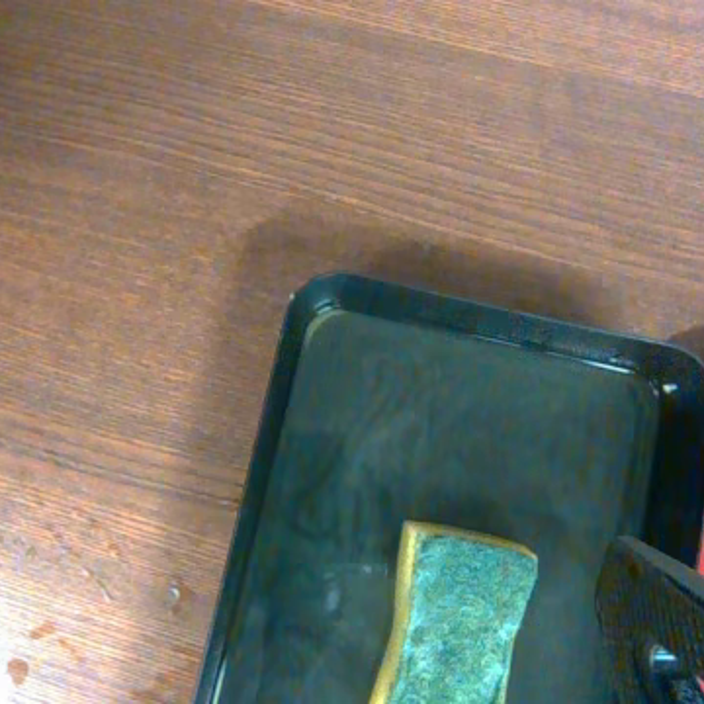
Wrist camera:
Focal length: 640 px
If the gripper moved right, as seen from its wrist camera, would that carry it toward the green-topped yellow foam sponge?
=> yes
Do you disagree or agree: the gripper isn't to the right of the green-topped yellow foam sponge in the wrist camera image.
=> agree
